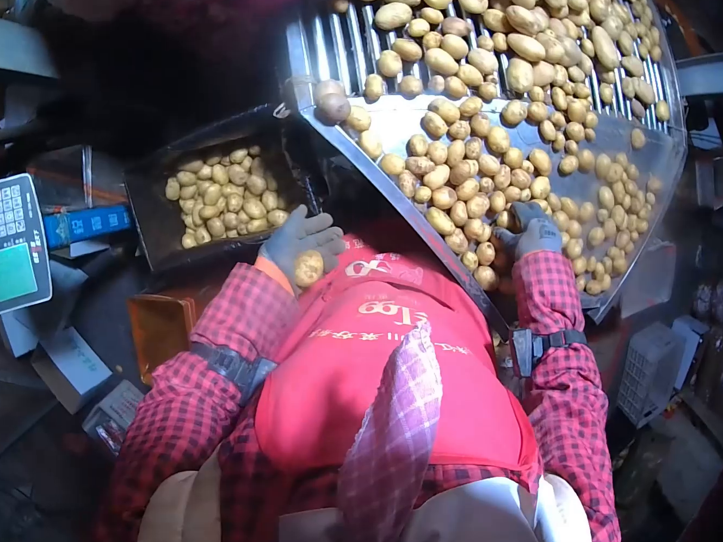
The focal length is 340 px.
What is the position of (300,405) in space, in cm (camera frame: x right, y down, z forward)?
(-4.3, 10.1, 23.5)

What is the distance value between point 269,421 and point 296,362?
0.083 m

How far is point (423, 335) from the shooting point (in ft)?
0.535

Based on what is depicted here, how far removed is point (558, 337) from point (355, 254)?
1.334ft

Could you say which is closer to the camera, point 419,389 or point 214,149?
point 419,389

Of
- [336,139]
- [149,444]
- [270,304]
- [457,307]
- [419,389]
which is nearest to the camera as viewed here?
[419,389]

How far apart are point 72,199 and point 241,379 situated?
107.9cm

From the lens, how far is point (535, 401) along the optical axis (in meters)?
0.363

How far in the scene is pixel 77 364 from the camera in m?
1.333

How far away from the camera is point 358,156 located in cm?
49.1

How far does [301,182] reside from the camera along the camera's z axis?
0.633m

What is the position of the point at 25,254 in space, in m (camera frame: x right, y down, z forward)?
(-0.546, -0.029, 0.343)

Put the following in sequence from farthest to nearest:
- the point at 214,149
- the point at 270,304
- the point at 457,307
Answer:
the point at 214,149
the point at 457,307
the point at 270,304

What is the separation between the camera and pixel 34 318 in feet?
3.617

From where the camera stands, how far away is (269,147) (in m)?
0.764

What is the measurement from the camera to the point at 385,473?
0.379ft

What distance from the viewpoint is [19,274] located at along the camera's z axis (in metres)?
0.338

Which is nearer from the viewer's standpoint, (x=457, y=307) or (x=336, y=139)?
(x=336, y=139)

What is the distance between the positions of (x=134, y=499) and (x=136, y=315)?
2.563ft

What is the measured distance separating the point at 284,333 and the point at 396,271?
242 millimetres

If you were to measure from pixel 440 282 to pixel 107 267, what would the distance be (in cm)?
164.2

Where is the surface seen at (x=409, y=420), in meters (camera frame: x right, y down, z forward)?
(0.023, 0.062, 0.131)
